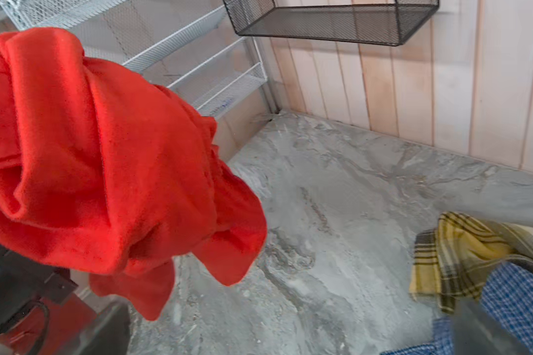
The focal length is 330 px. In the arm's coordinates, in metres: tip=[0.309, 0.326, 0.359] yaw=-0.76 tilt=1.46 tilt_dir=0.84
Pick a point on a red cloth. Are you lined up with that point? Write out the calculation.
Red cloth: at (34, 142)
Where the gripper would land if lowered vertically: below the picture
Error right in the picture ≈ -0.113 m
Error up in the picture ≈ 0.078 m
Picture right, in the arm's axes = (cos(yaw), sin(yaw)) = (cos(-0.76), sin(-0.76)) = (0.725, -0.689)
Picture up, in the arm's axes = (-sin(yaw), cos(yaw)) = (0.689, 0.725)
Move = error right × picture right + error up × picture up = -0.113 × (0.725, -0.689) + 0.078 × (0.689, 0.725) = (-0.028, 0.134) m
New position = tip + move = (0.309, 0.326) + (-0.028, 0.134) = (0.281, 0.460) m
Length of the move = √((-0.028)² + 0.134²) = 0.137 m
Lined up (within 0.02 m)? 0.137 ≥ 0.02, so no
